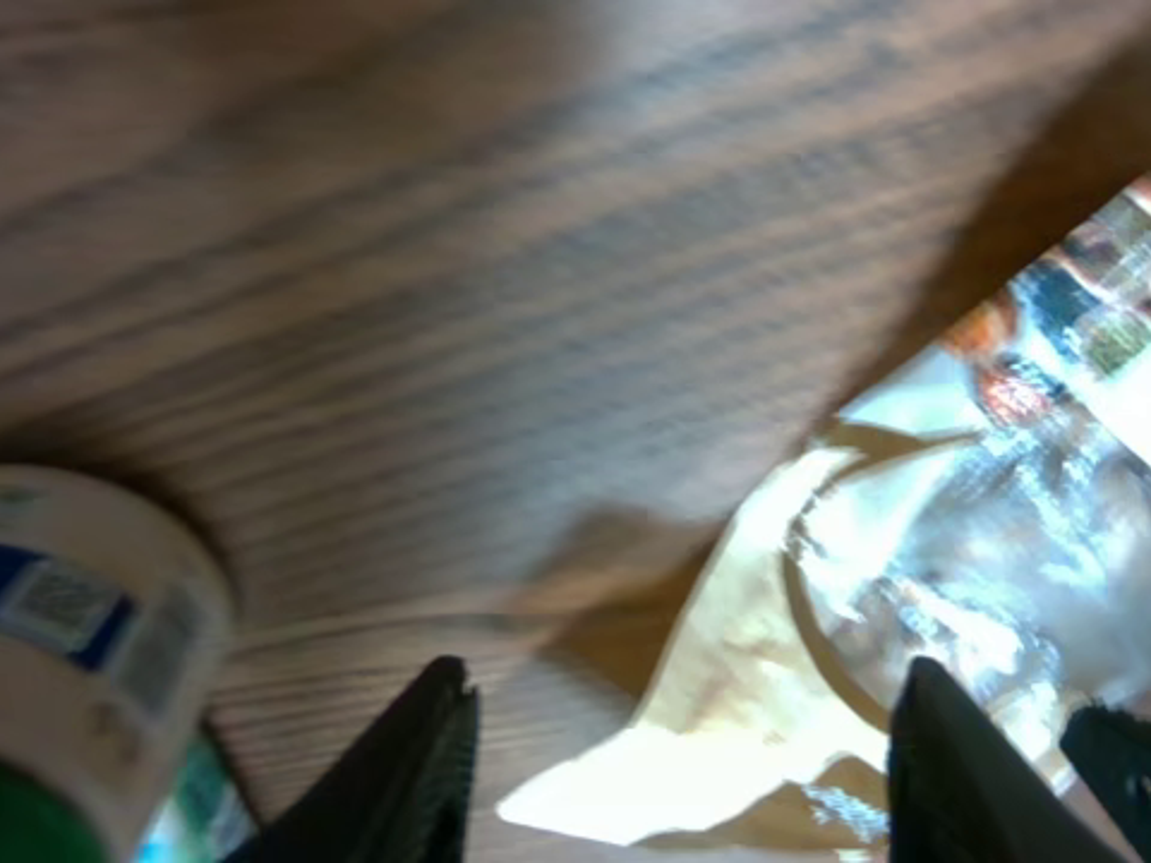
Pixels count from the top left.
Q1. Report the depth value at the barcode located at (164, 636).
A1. Roughly 5.6 in

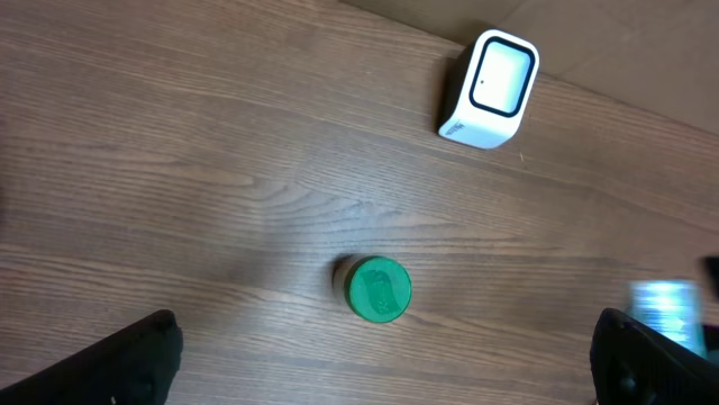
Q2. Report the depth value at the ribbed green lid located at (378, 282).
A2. Roughly 14.4 in

